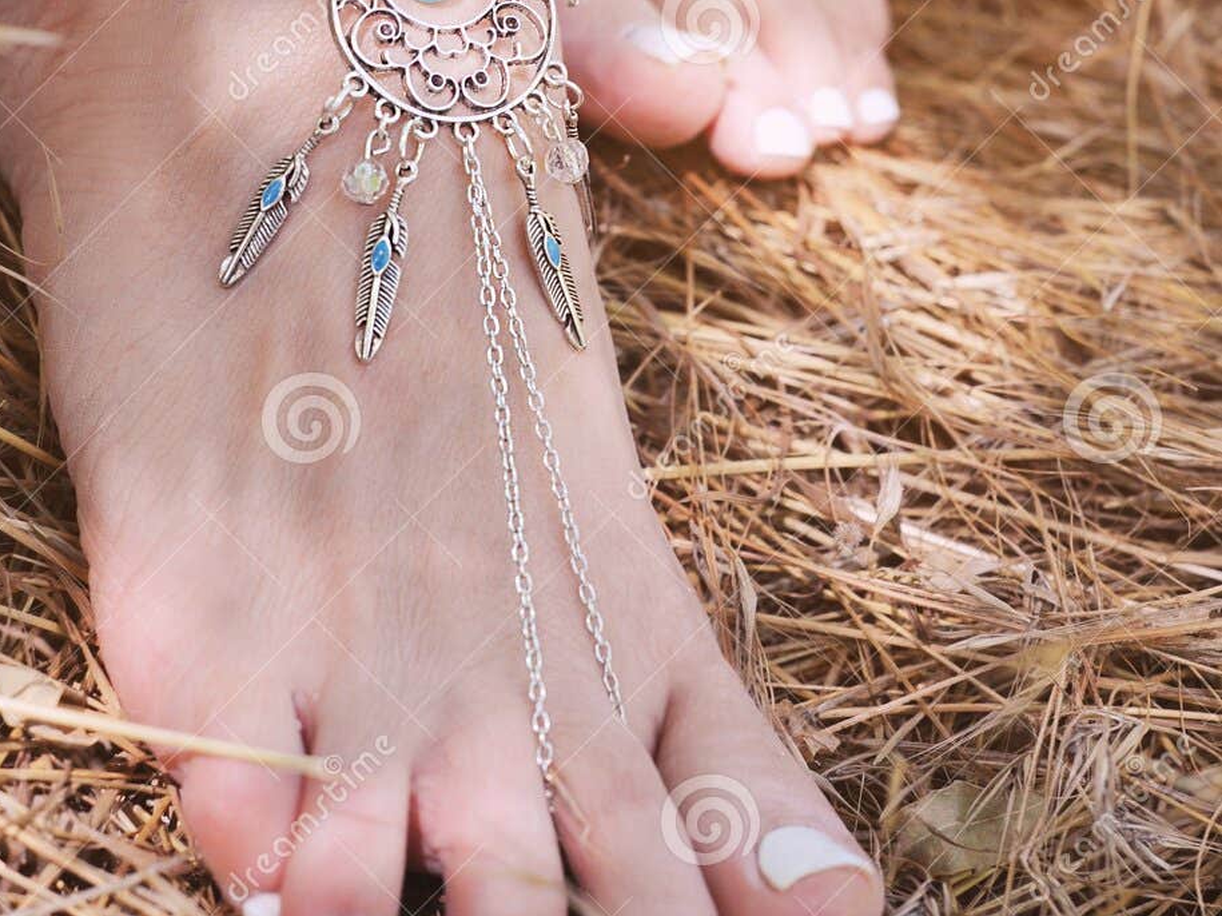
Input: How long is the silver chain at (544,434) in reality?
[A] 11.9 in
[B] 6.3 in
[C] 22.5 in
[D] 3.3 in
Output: D
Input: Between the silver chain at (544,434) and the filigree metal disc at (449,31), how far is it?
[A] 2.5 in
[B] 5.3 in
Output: A
